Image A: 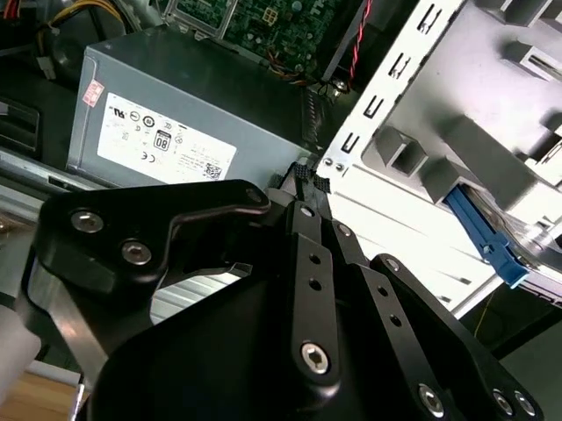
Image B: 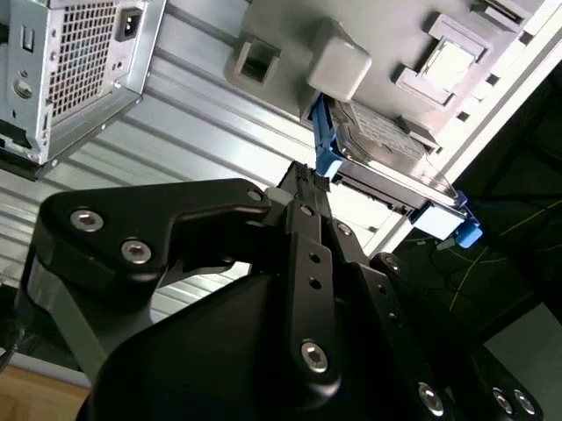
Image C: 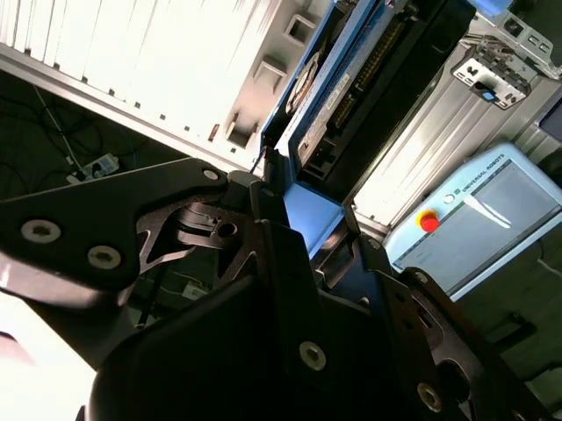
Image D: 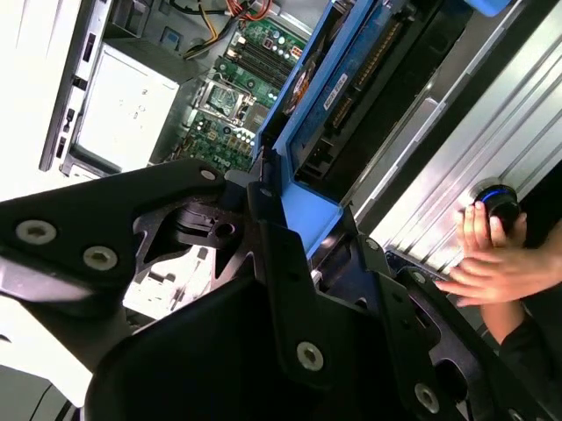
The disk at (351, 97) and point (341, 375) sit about 3.8 in from each other.
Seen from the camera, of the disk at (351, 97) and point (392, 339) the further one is the disk at (351, 97).
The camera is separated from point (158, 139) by 14.9 in.
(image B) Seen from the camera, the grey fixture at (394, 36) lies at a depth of 11.9 in.
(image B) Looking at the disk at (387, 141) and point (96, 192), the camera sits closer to point (96, 192).
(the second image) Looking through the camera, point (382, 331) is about 3.1 in away.
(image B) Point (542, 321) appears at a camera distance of 59.5 in.
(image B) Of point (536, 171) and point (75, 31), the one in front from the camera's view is point (75, 31).
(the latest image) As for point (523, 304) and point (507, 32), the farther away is point (523, 304).
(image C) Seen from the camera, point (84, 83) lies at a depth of 19.9 in.
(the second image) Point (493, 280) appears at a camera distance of 59.7 in.
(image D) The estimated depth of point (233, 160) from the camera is 20.6 in.
